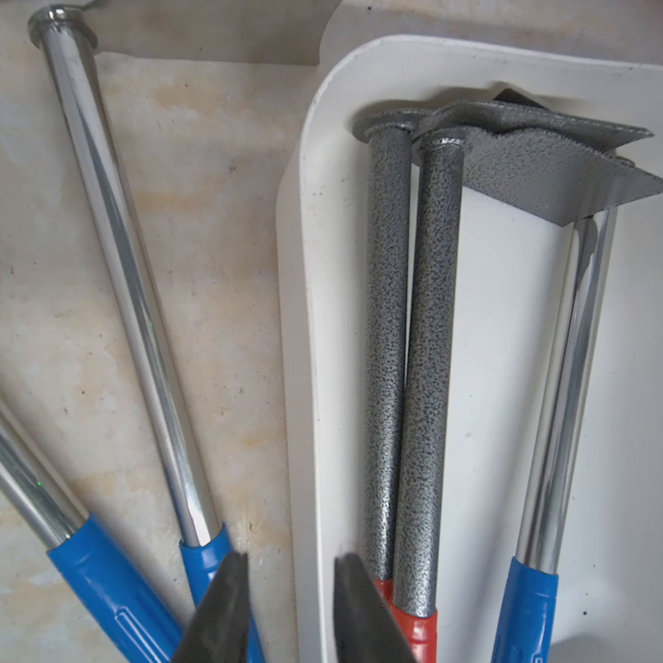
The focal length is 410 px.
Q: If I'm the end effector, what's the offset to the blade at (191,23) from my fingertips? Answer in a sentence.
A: For the tool tip to get to the blade at (191,23), move it 3.9 centimeters left, 12.0 centimeters up and 16.7 centimeters forward.
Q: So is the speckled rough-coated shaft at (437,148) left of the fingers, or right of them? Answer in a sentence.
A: With respect to the fingers, the speckled rough-coated shaft at (437,148) is located on the right.
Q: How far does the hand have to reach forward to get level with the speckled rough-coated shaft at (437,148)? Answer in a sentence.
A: Measured along the approach axis, the fingertips are short of the speckled rough-coated shaft at (437,148) by 16.4 centimeters.
